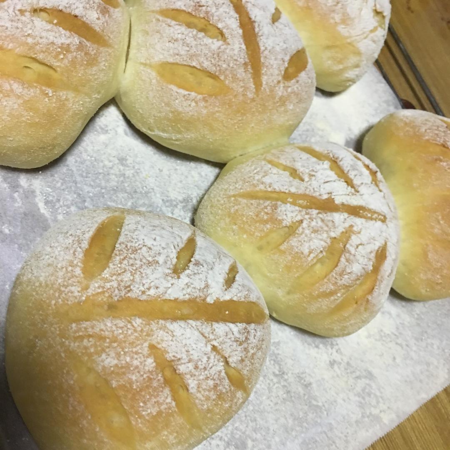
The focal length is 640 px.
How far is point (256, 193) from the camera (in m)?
0.291
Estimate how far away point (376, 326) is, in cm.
33.7
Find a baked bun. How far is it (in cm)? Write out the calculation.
Position in the image: (308, 233)
Opposite edges: (233, 161), (381, 303)
Size in pixels = sqrt((381 - 233)^2 + (303 - 161)^2) = 205 px
True size: about 9.3 cm
Depth = focal length * true size / size in pixels = 640 * 9.3 / 205 = 29.0 cm
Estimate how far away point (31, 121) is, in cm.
26.3
